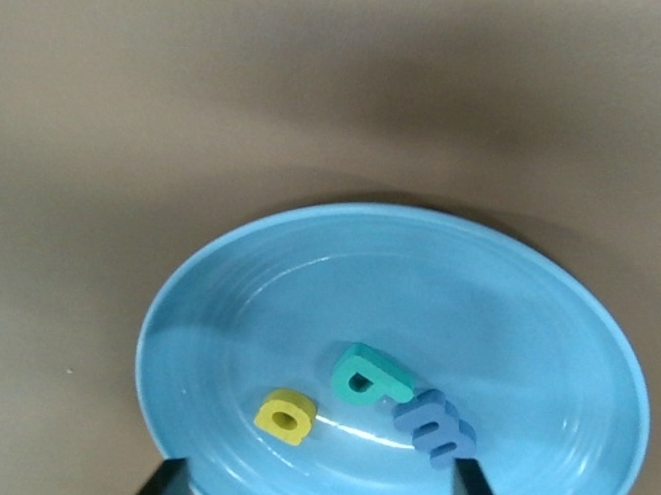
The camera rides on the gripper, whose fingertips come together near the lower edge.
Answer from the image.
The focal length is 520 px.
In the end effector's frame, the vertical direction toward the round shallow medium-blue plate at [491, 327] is up.
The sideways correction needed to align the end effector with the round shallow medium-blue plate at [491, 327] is 6.1 cm to the right.
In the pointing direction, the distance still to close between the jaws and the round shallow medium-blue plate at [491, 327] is 3.1 cm.
